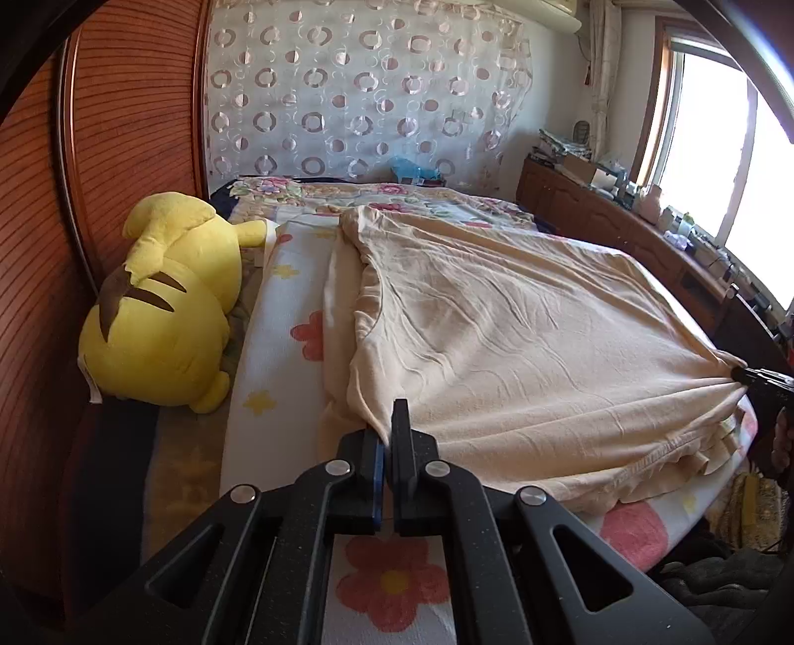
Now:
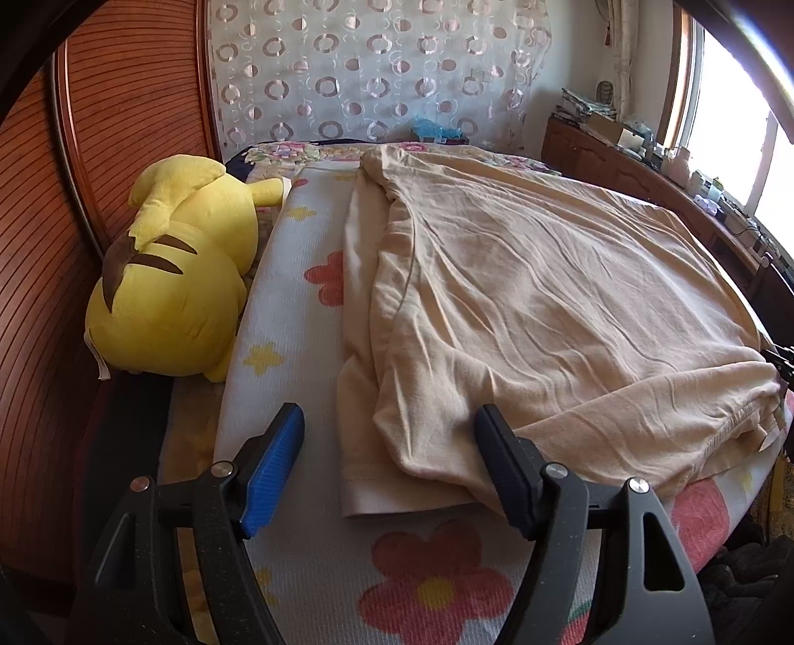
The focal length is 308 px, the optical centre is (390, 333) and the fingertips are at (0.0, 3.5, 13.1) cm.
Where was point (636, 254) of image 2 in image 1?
[586, 305]
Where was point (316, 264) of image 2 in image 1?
[300, 323]
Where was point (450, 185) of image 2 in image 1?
[417, 250]
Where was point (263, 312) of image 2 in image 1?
[257, 363]
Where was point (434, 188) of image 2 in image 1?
[402, 253]
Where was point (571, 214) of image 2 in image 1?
[528, 270]
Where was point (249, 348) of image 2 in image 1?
[247, 394]
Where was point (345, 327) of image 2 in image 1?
[325, 379]
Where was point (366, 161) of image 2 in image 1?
[344, 221]
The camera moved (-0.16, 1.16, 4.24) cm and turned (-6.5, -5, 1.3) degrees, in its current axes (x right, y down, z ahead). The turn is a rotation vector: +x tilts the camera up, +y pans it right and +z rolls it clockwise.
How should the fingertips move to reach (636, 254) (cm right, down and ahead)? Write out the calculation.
Same point in image 1: (586, 305)
Lens distortion: too large to triangulate
Depth ≈ 21.0 cm
Right of the camera ≈ 22.9 cm
Down from the camera ≈ -7.4 cm
From the fingertips = (right, down, depth) - fingertips = (22.9, -7.4, 21.0) - (0.0, 3.5, 13.1) = (22.9, -10.9, 7.9) cm
Is that point where the fingertips would close? no
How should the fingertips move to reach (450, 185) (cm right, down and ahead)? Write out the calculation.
Same point in image 1: (417, 250)
Lens distortion: too large to triangulate
Depth ≈ 24.4 cm
Right of the camera ≈ 5.3 cm
Down from the camera ≈ -13.0 cm
From the fingertips = (right, down, depth) - fingertips = (5.3, -13.0, 24.4) - (0.0, 3.5, 13.1) = (5.3, -16.5, 11.3) cm
Is that point where the fingertips would close? no
